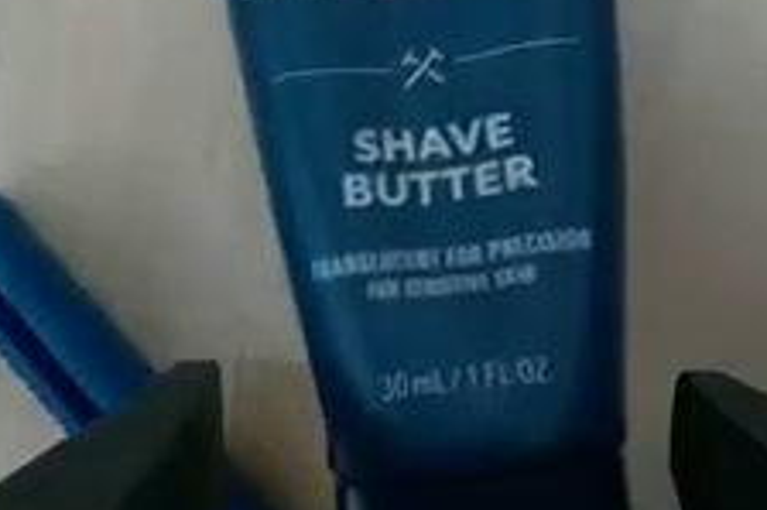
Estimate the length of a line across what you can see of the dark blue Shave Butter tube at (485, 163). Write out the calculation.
True span ≈ 3.4 cm
Endpoints: (270, 198), (622, 142)
Apparent span = √((622 − 270)² + (198 − 142)²) = 356 px
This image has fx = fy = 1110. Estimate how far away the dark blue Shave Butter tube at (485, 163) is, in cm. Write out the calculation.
Distance = focal length × true span ÷ apparent span = 1110 × 3.4 ÷ 356 = 10.6 cm
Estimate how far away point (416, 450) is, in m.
0.10
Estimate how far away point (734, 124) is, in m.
0.12
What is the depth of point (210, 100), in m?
0.12
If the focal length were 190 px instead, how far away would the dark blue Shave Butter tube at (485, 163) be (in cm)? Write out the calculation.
Distance = focal length × true span ÷ apparent span = 190 × 3.4 ÷ 356 = 1.8 cm
